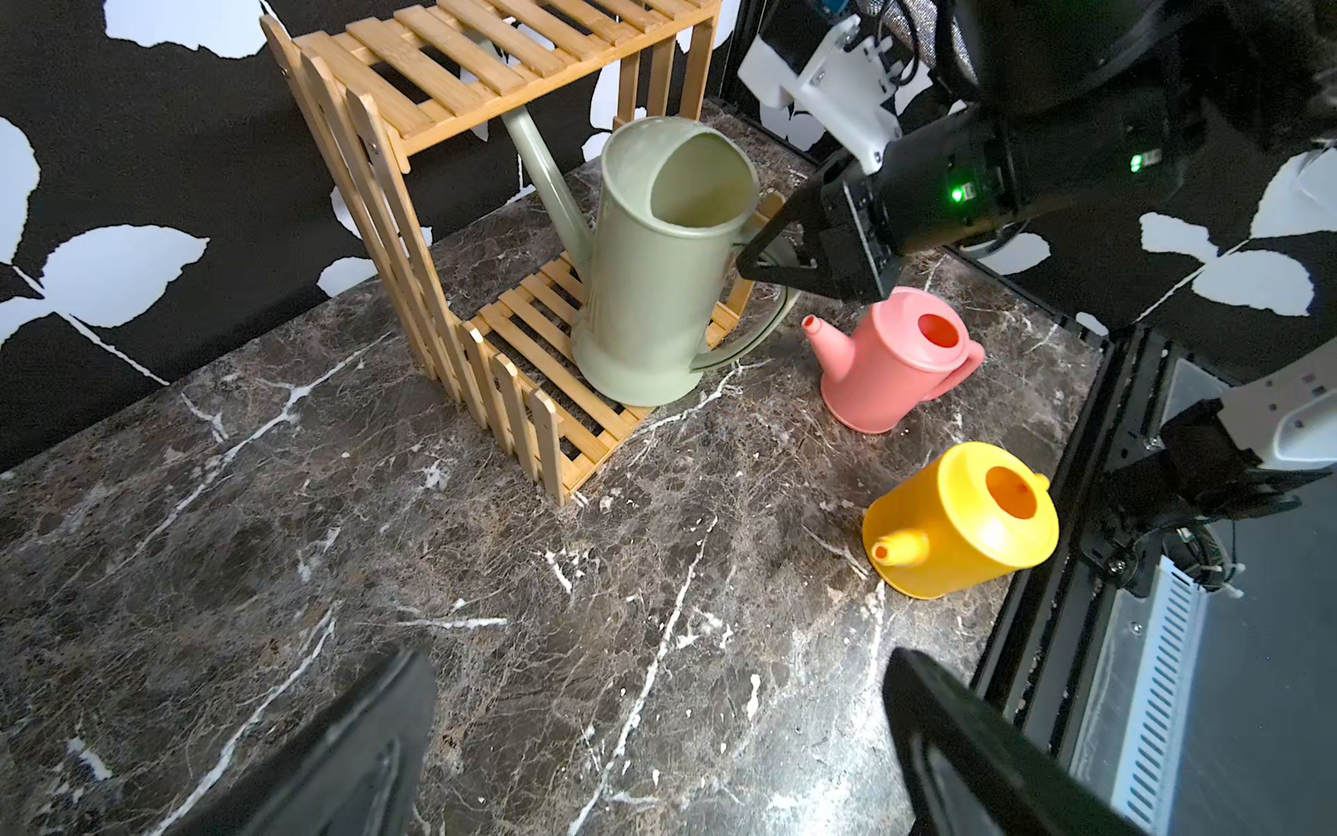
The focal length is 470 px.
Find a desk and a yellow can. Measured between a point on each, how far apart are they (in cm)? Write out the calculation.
Desk: pixel (361, 543), depth ~ 40.0 cm
Yellow can: pixel (955, 528), depth ~ 34.9 cm
Offset across the image ~ 47.5 cm
Depth offset = 40.0 - 34.9 = 5.1 cm
Straight-line distance = sqrt(offset across the image**2 + depth offset**2) = sqrt(47.5**2 + 5.1**2) = 47.8 cm
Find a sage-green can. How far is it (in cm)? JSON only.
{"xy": [650, 290], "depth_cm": 35.0}
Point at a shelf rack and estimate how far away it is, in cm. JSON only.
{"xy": [404, 238], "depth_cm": 28.4}
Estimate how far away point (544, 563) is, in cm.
41.0
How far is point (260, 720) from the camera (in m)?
0.333
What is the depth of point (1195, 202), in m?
0.568
